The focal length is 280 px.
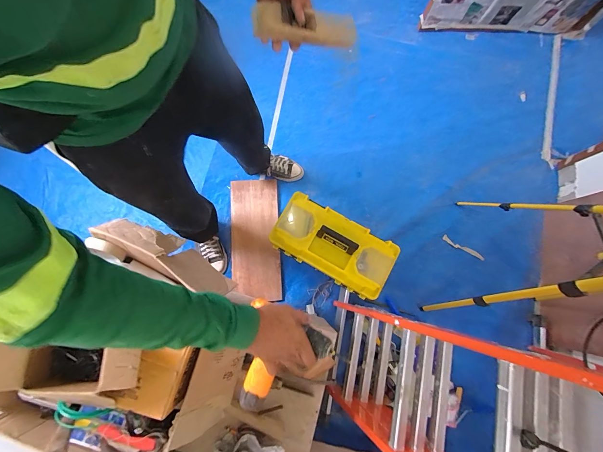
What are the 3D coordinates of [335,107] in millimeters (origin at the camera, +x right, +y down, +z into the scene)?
(167, -599, 1397)

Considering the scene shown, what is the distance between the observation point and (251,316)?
0.425 metres

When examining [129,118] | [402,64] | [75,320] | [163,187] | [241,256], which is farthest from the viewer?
[402,64]

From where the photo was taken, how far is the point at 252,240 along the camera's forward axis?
118.9cm

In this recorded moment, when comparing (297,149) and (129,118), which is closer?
(129,118)

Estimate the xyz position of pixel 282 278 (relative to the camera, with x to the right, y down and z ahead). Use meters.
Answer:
(-0.082, 0.222, 1.188)

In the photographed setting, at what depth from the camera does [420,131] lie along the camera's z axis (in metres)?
1.413

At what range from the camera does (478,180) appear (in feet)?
4.125

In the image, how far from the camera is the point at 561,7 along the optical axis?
1.281 m

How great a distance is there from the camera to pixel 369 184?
52.25 inches

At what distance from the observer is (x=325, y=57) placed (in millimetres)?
1411

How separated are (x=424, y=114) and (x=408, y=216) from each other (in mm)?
574

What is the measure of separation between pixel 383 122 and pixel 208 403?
4.436 ft

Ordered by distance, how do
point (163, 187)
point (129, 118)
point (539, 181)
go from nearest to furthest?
point (129, 118) → point (163, 187) → point (539, 181)

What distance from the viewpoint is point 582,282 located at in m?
0.692

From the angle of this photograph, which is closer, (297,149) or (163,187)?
(163,187)

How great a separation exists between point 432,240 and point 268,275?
724 mm

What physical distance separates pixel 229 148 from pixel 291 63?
71.6cm

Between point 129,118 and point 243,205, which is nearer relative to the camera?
point 129,118

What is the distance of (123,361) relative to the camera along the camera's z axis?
460mm

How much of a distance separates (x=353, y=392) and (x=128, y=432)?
2.236ft

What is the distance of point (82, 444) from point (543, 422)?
32.81 inches

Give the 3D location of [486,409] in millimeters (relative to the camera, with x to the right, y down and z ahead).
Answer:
(722, 714, 1134)
